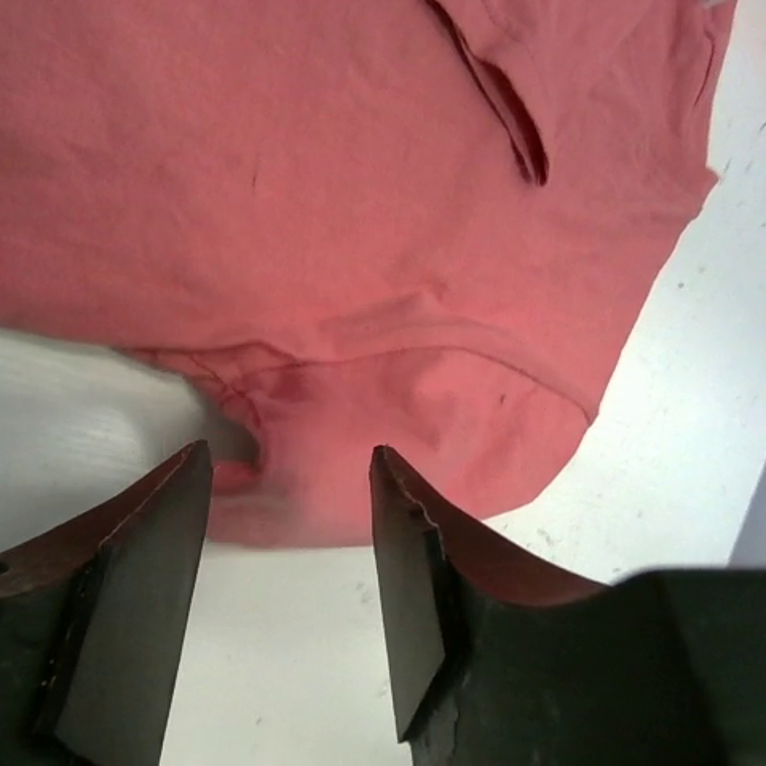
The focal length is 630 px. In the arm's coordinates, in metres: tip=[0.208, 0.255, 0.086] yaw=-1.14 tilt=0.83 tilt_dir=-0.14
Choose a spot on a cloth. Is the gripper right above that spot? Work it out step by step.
Cloth: at (391, 222)
Going straight down, the gripper lands at: (186, 398)
Offset right in the picture ≈ 0.082 m
Offset up in the picture ≈ 0.060 m
Picture right, in the arm's axes = (cos(yaw), sin(yaw)) = (cos(-1.14), sin(-1.14)) = (0.418, -0.909)
Picture up, in the arm's axes = (-sin(yaw), cos(yaw)) = (0.909, 0.418)
Move = offset right · picture right + offset up · picture up = 0.082 · (0.418, -0.909) + 0.060 · (0.909, 0.418) = (0.089, -0.049) m
Goal = tip + move = (0.208, 0.255) + (0.089, -0.049) = (0.297, 0.206) m
Distance to move = √(0.089² + (-0.049)²) = 0.102 m
Lined up (within 0.02 m)? 0.102 ≥ 0.02, so no
